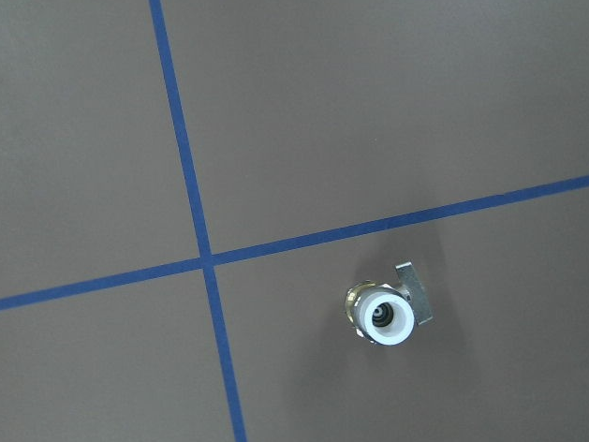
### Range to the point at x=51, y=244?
377 mm

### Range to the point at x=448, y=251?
387 mm

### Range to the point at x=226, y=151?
384 mm

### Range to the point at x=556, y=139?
394 mm

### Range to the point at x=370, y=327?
288 mm

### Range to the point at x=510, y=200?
391 mm

